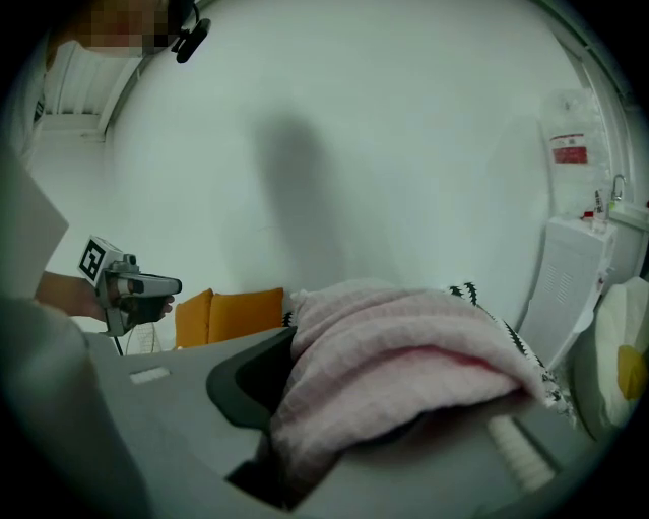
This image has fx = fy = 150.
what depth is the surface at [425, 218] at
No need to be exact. 43 cm
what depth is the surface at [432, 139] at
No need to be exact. 34 cm
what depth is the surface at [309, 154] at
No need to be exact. 43 cm
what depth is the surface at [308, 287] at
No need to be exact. 60 cm
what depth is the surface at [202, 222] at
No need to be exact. 59 cm
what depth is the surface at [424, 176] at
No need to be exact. 39 cm
